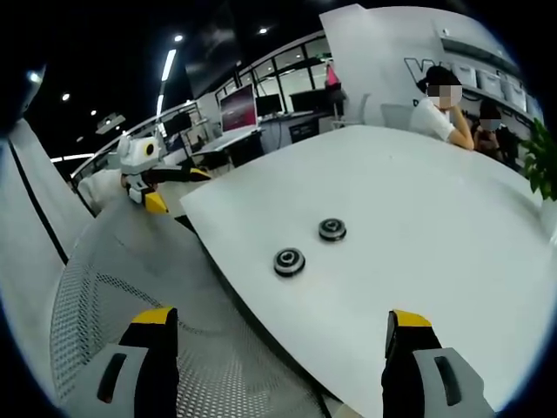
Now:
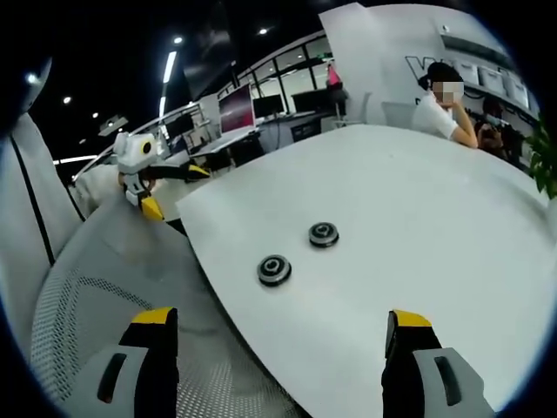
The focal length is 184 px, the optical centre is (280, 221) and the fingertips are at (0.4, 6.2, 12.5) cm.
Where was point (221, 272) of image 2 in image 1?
[236, 265]
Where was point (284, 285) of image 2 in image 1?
[298, 276]
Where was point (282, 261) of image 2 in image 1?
[297, 254]
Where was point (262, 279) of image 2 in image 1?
[278, 269]
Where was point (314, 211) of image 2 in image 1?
[321, 208]
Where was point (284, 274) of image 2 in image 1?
[299, 266]
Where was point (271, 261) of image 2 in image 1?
[287, 253]
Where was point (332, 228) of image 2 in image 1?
[340, 224]
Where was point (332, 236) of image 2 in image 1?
[340, 231]
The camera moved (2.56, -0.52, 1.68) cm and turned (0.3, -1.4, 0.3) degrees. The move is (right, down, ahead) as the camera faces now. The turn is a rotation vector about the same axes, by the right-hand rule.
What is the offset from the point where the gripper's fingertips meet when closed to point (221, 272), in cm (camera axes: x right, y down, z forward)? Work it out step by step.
In image 1: (236, 265)
Lens distortion: too large to triangulate
Depth ≈ 26.2 cm
Right of the camera ≈ -9.0 cm
Down from the camera ≈ 7.7 cm
From the fingertips = (right, down, depth) - fingertips = (-9.0, 7.7, 26.2) - (0.4, 6.2, 12.5) = (-9.4, 1.5, 13.7) cm
Between the fingers? no
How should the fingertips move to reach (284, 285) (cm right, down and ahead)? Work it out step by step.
In image 1: (298, 276)
Lens distortion: small
With the camera's turn undone = (298, 276) rotated by (-0.3, 1.4, -0.3) degrees = (303, 277)
Shift in x = 303 - 284 = 19 px
Pixels from centre = 303 - 280 = 23 px
Depth = (focal length * move right - pixels from centre * move ahead) / shift = (184 * 2.56 - 23 * 1.68) / 19 = (471.04 - 38.64) / 19 = 432.4 / 19 = 22.8 cm
Right of the camera ≈ 0.4 cm
Down from the camera ≈ 8.2 cm
From the fingertips = (right, down, depth) - fingertips = (0.4, 8.2, 22.8) - (0.4, 6.2, 12.5) = (0.0, 2.0, 10.3) cm
Between the fingers? no
